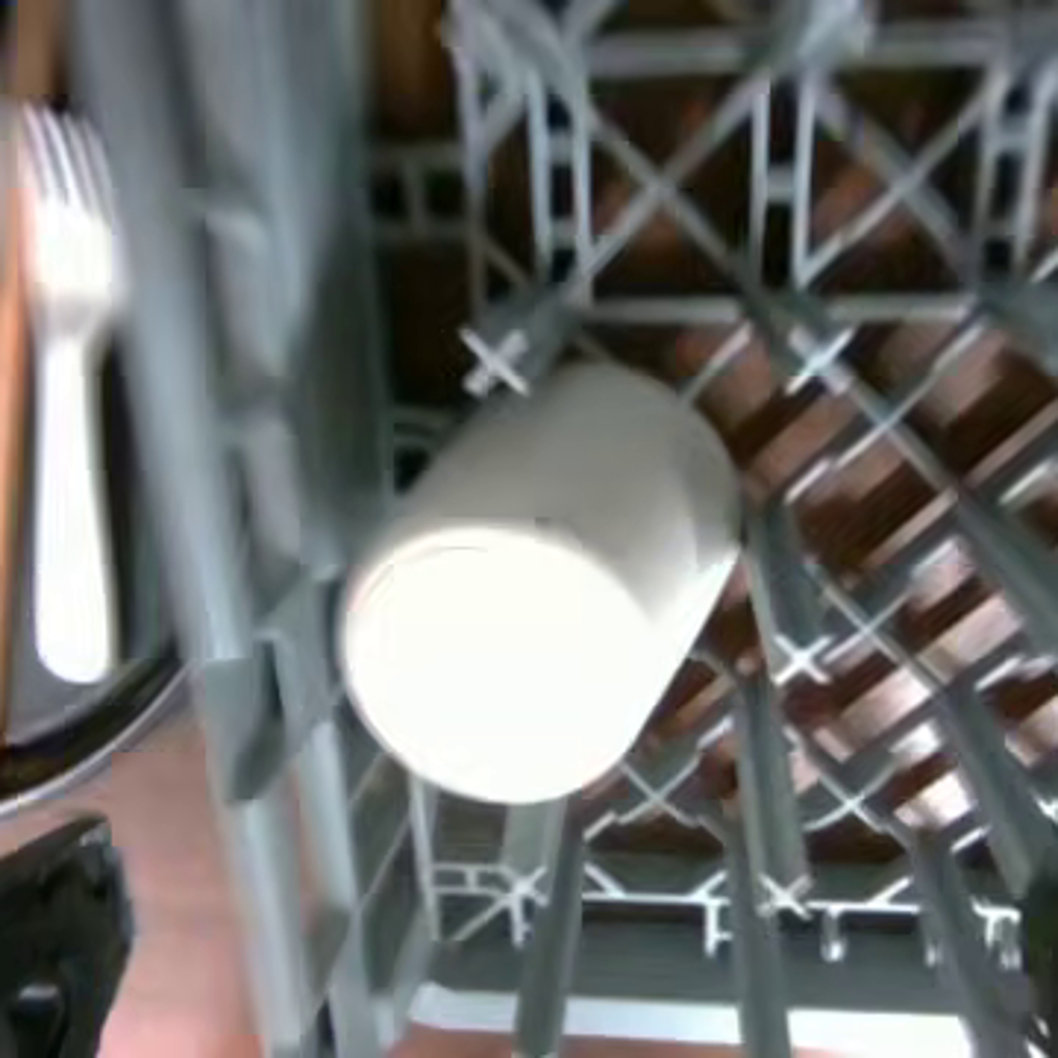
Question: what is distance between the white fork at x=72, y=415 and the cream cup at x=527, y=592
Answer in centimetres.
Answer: 16.8 cm

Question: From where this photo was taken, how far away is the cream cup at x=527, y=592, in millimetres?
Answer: The cream cup at x=527, y=592 sits about 158 mm away.

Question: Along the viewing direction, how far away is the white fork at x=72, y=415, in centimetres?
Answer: The camera is 25.8 cm from the white fork at x=72, y=415.

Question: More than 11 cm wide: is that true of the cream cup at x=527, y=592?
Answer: No.

